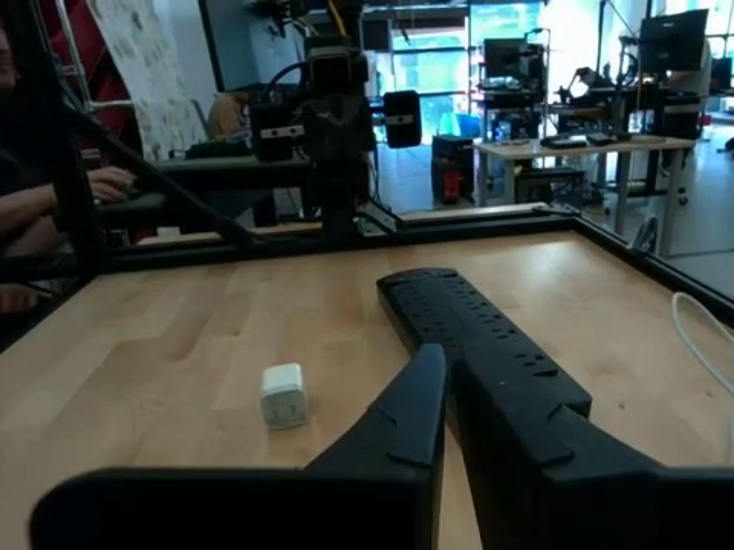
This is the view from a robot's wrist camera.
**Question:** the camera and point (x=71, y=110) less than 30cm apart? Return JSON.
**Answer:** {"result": false}

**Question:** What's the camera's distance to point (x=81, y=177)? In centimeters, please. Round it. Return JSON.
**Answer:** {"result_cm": 72}

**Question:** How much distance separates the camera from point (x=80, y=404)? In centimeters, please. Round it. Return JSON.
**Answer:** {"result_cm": 43}

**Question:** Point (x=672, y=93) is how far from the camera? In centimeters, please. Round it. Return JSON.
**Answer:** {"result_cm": 327}

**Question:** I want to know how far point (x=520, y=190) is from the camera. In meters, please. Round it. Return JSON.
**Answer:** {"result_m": 3.29}

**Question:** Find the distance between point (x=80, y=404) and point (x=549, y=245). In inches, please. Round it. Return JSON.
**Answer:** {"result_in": 24}

